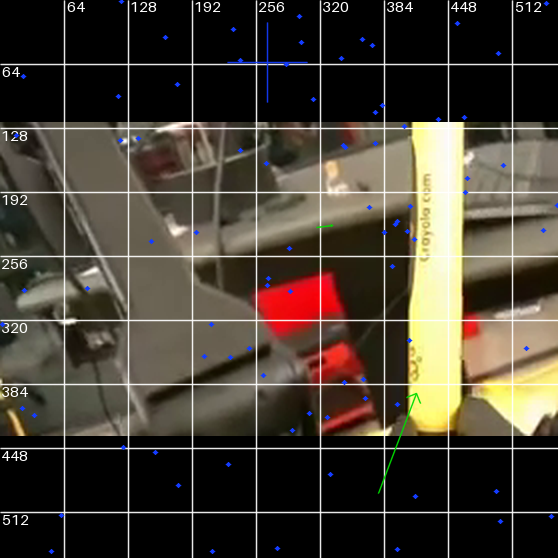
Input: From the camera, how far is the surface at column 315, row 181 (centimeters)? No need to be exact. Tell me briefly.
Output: Maybe 83 cm.
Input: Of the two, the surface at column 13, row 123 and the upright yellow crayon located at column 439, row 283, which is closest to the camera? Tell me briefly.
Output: the upright yellow crayon located at column 439, row 283
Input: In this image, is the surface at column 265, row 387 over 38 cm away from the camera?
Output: No.
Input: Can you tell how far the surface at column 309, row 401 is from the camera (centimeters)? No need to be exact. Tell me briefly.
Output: Its depth is about 30 cm.
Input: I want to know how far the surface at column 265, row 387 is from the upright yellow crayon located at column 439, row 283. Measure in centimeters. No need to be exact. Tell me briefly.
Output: The distance is about 21 cm.
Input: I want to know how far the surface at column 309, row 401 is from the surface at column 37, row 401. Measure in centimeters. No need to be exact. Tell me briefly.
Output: Looks like 298 cm.
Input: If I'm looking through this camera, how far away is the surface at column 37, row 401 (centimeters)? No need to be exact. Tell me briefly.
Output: Looks like 302 cm.
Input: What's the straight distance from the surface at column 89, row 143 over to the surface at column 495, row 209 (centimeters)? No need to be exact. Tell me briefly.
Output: Somewhere around 46 cm.
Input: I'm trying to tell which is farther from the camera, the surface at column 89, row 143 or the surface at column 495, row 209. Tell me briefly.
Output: I'd go with the surface at column 495, row 209.
